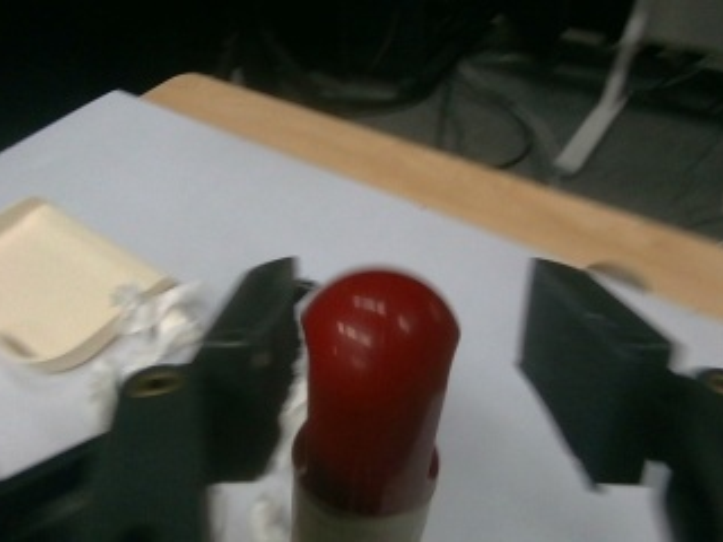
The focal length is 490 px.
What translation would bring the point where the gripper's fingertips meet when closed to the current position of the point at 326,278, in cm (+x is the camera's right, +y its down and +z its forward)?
(-3.4, -0.1, 24.3)

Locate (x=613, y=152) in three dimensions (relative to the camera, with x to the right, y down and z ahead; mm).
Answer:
(774, -365, 1499)

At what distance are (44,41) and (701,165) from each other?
1.661 metres

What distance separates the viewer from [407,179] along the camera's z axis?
0.457 metres

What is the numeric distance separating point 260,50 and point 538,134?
0.911 metres

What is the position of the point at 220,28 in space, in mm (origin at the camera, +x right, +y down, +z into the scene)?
(-419, -723, 1454)

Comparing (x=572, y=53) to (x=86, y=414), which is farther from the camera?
(x=572, y=53)

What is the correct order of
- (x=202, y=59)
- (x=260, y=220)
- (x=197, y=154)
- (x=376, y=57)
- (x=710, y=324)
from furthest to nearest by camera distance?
1. (x=376, y=57)
2. (x=202, y=59)
3. (x=197, y=154)
4. (x=260, y=220)
5. (x=710, y=324)

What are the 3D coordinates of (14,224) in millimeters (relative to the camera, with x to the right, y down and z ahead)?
(-286, -38, 403)

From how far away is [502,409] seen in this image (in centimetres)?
28.3

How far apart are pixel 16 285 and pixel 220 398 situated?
1.233 feet

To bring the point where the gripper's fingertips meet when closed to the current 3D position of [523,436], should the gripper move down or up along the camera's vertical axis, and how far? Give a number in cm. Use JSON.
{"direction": "down", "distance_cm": 8.6}

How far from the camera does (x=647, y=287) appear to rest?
36.1 cm

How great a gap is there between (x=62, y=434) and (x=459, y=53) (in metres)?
1.917

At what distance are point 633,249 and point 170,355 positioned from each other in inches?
13.95

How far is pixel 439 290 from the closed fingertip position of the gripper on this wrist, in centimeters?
23.6

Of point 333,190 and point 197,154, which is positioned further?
point 197,154

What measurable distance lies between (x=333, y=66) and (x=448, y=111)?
16.51 inches

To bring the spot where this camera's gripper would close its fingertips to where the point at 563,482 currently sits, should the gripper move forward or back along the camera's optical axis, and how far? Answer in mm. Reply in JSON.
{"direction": "forward", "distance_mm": 144}

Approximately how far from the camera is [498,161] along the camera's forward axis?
149.8cm

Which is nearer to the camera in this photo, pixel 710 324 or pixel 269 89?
pixel 710 324

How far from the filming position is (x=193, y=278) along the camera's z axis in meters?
0.362

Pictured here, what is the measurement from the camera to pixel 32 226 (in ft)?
1.331

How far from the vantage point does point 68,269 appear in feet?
1.218

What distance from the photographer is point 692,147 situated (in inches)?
58.71

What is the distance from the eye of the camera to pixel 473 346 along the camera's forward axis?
0.312 metres

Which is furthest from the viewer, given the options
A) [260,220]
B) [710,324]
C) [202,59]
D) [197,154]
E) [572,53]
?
[572,53]
